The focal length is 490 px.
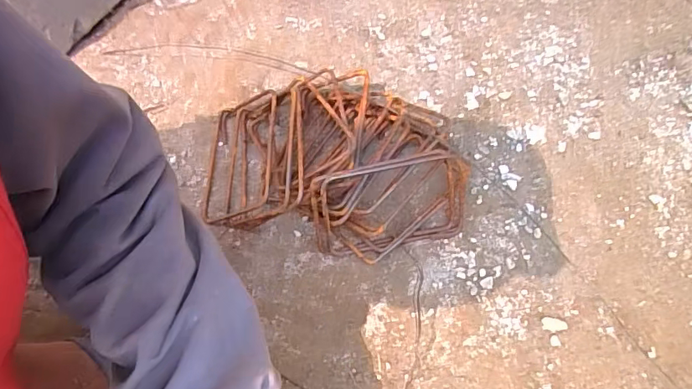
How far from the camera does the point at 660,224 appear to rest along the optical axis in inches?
21.12

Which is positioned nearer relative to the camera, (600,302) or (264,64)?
(600,302)

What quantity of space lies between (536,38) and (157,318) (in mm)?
598

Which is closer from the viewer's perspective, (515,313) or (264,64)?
(515,313)

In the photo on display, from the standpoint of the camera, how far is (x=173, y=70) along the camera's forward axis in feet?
2.22

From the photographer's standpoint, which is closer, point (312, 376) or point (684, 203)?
point (312, 376)

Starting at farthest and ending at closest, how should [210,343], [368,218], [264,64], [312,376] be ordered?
[264,64], [368,218], [312,376], [210,343]

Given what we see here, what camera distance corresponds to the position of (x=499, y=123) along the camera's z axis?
0.60 meters

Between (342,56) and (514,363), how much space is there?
1.391 ft

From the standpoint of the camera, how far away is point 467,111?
0.61 m

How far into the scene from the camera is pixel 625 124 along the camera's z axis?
602 millimetres

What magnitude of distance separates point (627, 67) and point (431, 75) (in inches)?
10.27

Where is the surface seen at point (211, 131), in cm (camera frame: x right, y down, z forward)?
(-16.6, -7.8, 61.0)

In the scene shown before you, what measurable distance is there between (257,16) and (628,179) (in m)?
0.55

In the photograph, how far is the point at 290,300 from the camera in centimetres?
50.4

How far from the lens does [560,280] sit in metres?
0.51

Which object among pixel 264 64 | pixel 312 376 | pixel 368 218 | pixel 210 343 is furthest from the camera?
pixel 264 64

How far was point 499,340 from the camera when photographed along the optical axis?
18.84 inches

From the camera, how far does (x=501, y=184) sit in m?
0.56

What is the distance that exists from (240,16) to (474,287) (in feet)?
1.70

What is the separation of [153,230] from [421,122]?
1.176ft

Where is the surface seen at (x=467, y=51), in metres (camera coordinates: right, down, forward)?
(0.163, -0.191, 0.659)

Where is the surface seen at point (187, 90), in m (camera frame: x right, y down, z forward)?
(-0.211, -0.138, 0.656)
